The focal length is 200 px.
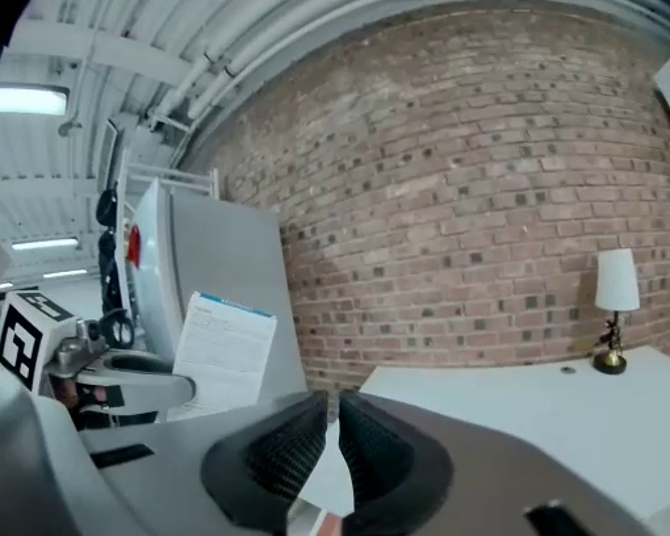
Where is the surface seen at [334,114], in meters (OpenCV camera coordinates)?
(-0.004, -0.729, 0.834)

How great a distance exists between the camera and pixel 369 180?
775mm

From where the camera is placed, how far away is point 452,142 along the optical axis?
0.618 metres

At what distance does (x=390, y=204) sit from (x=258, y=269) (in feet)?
1.911

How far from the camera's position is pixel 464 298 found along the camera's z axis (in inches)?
24.68

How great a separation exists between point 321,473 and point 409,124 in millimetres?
1156

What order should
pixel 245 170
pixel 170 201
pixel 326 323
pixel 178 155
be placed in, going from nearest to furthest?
pixel 170 201, pixel 326 323, pixel 245 170, pixel 178 155

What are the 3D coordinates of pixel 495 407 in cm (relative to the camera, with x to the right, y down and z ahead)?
(44.9, 37.5, 37.5)

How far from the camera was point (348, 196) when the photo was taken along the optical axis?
0.822 meters

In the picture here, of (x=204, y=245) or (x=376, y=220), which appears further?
(x=376, y=220)

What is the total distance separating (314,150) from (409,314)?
85.3 cm

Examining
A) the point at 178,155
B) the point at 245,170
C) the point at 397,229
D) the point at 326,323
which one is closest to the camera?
the point at 397,229

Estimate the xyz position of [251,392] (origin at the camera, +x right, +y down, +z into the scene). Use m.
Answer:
(-0.088, 0.127, 0.174)

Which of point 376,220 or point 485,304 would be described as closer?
point 485,304

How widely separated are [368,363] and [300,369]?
341 mm

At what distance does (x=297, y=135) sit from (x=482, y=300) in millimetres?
1117

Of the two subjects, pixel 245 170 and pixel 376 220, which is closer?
pixel 376 220

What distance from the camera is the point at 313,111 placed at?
2.908ft

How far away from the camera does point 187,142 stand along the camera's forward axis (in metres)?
1.324

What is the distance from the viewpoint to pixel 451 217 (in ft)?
2.106

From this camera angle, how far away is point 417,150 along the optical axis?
2.234 feet

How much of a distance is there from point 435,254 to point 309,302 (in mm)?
598

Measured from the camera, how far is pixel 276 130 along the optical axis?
1005 mm
